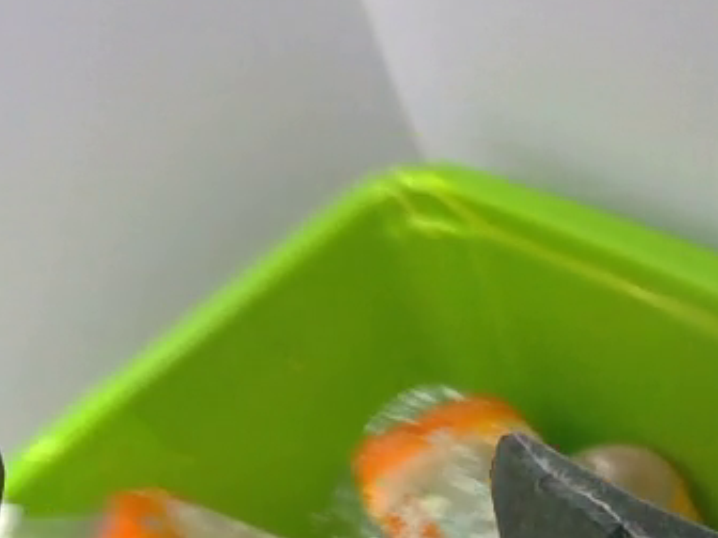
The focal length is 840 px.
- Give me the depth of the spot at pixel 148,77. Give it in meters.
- about 0.403 m
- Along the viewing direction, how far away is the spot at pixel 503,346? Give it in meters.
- about 0.442 m
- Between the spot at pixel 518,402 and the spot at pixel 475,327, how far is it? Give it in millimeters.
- about 52 mm
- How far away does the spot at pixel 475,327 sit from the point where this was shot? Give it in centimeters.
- about 44.7 cm
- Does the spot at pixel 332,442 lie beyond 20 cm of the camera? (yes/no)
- yes
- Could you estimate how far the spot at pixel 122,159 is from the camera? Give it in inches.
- about 16.2 in
